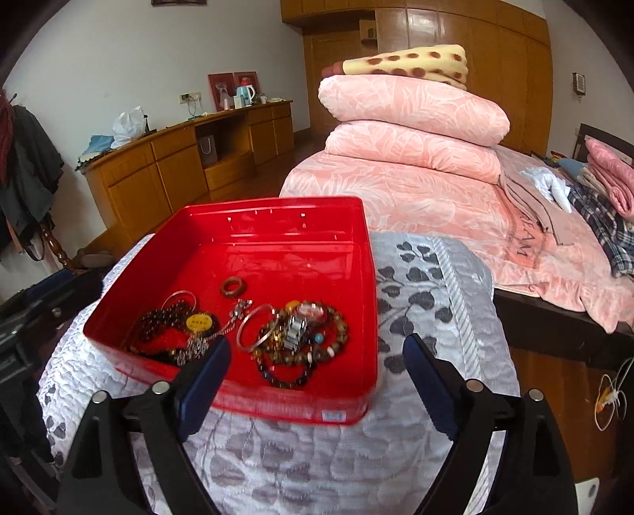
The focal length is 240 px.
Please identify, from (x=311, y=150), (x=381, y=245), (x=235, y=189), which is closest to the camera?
(x=381, y=245)

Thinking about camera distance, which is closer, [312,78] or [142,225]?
[142,225]

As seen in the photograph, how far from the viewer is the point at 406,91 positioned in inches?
22.30

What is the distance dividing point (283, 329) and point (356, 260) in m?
0.133

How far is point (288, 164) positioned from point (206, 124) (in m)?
0.914

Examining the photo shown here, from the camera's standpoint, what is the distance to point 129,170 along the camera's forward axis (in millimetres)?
1070

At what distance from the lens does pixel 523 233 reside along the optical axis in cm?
46.7

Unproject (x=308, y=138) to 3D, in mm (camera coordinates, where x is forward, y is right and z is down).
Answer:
(3338, -129, -2016)

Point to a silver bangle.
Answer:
[256,328]

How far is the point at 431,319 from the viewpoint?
0.217 meters

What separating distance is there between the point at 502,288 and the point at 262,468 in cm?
71.5

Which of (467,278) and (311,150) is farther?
(311,150)

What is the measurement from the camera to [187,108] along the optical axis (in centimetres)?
165.0

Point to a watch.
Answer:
(295, 328)

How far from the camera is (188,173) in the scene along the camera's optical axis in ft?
4.931

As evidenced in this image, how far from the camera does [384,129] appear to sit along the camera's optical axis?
26.91 inches

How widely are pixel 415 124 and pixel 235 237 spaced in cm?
67.1

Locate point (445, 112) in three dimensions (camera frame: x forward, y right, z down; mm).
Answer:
(547, 391, -478)

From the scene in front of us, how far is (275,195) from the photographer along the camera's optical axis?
5.494 feet
